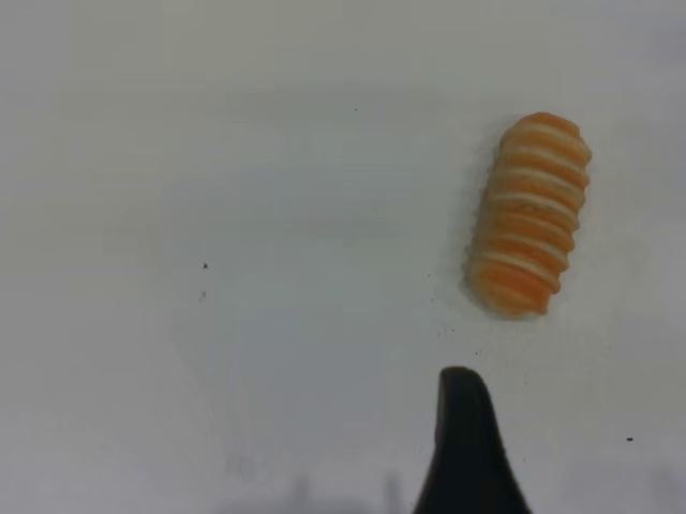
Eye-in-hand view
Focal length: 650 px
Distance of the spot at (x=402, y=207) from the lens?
46.8 centimeters
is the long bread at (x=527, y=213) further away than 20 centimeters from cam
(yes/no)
yes
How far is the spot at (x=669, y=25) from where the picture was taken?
52.4 centimeters
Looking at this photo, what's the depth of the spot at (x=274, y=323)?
43.6 centimeters
